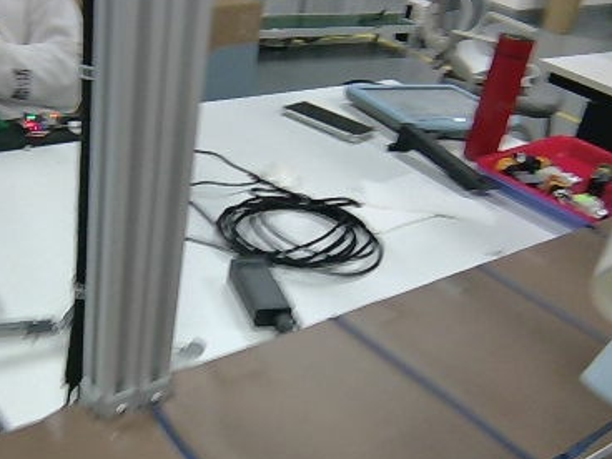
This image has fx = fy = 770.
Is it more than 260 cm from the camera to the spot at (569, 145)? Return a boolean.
false
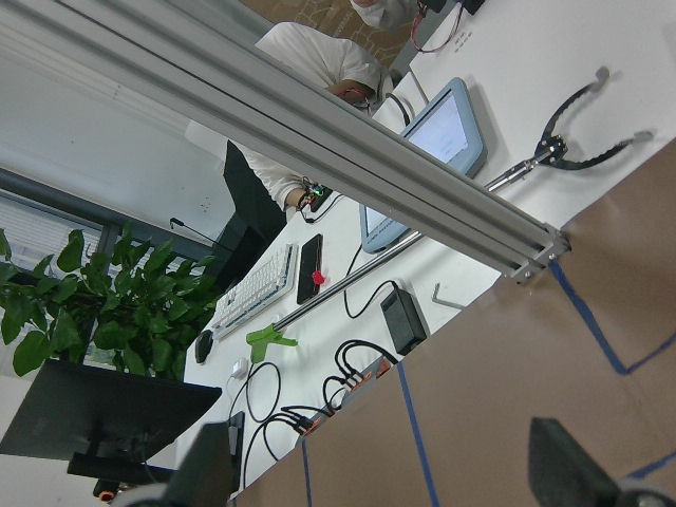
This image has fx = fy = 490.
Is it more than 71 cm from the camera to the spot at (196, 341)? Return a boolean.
true
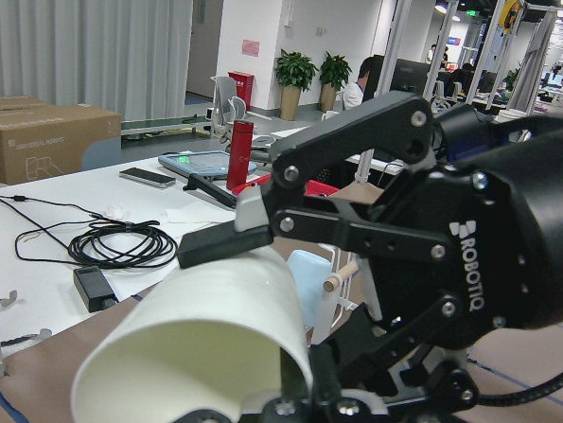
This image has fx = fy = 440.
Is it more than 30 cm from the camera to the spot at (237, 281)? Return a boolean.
false
